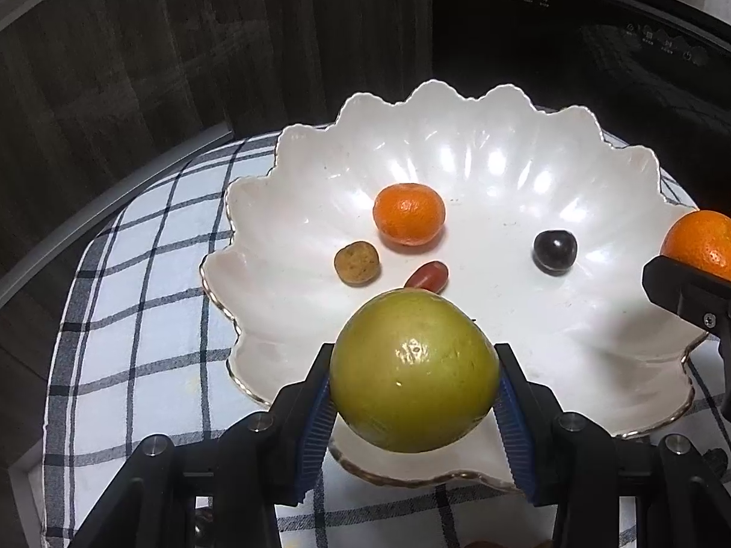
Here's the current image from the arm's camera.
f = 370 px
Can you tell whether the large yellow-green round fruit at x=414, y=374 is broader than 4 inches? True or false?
False.
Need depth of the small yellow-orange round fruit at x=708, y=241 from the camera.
4.1 inches or so.
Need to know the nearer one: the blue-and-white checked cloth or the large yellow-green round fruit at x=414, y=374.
Should be the large yellow-green round fruit.
